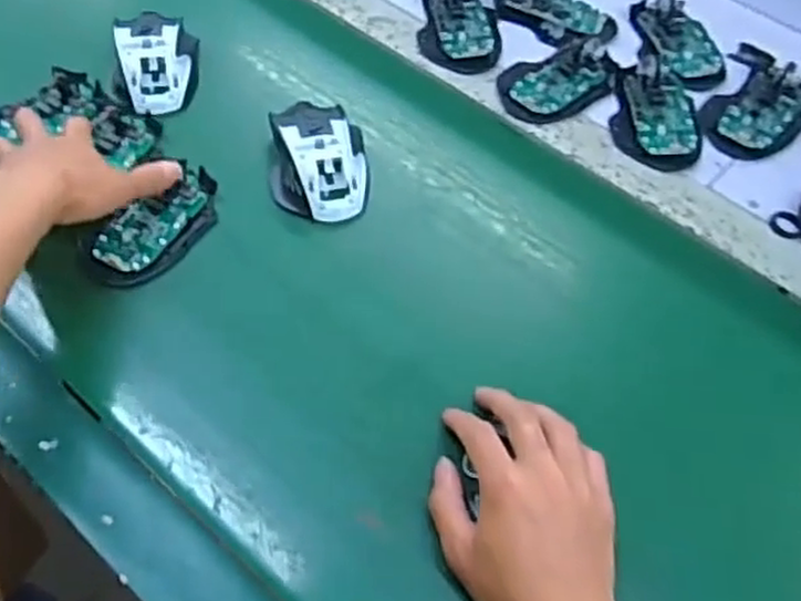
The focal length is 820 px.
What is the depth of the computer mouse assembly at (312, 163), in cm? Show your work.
Opposite edges: (317, 105), (317, 222)
Actual size ≈ 8.9 cm
Size in pixels = 222 − 105 = 117 px
Distance from the camera = focal length × actual size ÷ size in pixels = 820 × 8.9 ÷ 117 = 62.4 cm
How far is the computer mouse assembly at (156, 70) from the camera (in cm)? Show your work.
Opposite edges: (155, 12), (155, 116)
Actual size ≈ 8.6 cm
Size in pixels = 116 − 12 = 104 px
Distance from the camera = focal length × actual size ÷ size in pixels = 820 × 8.6 ÷ 104 = 67.8 cm
